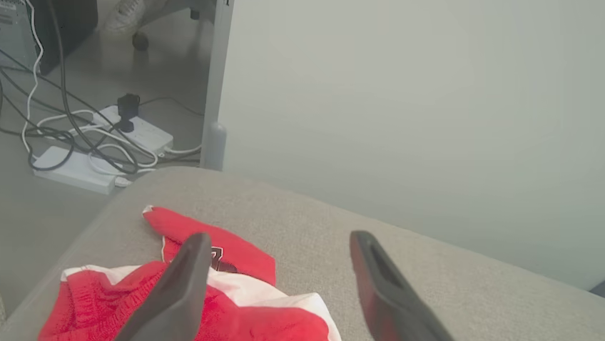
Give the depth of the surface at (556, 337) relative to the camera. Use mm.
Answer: 377 mm
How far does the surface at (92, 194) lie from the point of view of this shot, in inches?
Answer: 33.8 in
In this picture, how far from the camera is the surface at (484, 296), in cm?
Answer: 40.2 cm
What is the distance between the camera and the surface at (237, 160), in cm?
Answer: 81.8 cm
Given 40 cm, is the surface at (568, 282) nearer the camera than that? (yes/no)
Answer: no
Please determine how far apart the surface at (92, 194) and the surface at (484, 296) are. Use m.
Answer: 0.877 m
